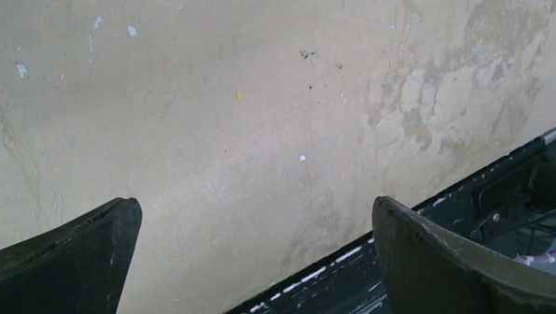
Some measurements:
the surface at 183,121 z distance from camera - 29.1 cm.
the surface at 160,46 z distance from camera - 27.5 cm.
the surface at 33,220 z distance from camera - 26.1 cm.
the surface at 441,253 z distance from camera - 9.2 cm.
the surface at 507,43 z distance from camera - 42.6 cm.
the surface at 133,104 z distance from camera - 27.4 cm.
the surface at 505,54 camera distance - 42.8 cm.
